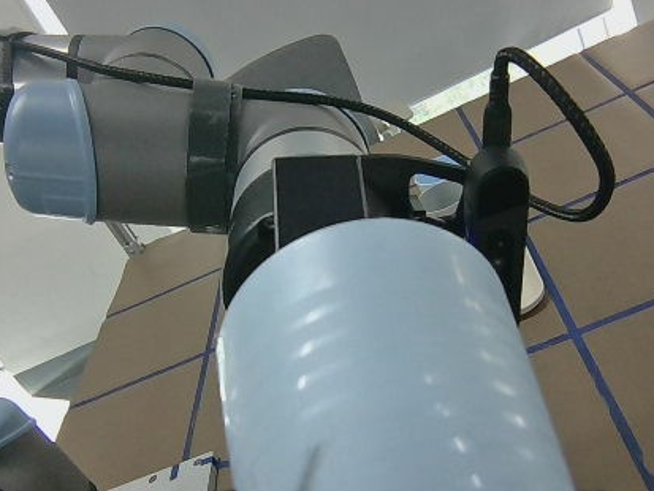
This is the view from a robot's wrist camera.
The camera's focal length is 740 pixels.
[INFO] the point at (372,433)-to-point at (209,366) depth gap (centimetres): 91.0
[INFO] estimated 3D distance, the point at (391,371) to the point at (372,433) (centimetres): 1.3
[INFO] far object the point at (192,276) vs the point at (262,135): point at (192,276)
